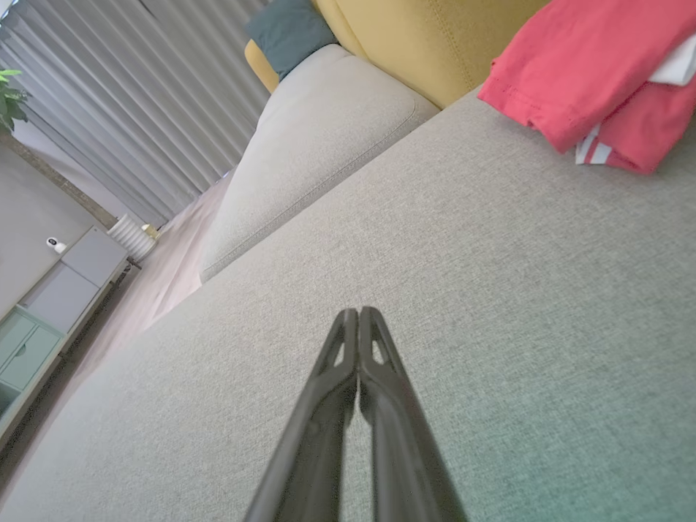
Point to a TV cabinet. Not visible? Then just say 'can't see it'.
column 11, row 349

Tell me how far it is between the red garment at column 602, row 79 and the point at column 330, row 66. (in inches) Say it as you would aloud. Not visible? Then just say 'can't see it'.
fifty-eight inches

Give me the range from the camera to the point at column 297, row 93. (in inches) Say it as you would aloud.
fifty-four inches

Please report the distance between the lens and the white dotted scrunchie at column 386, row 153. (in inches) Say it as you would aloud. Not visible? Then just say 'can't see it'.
can't see it

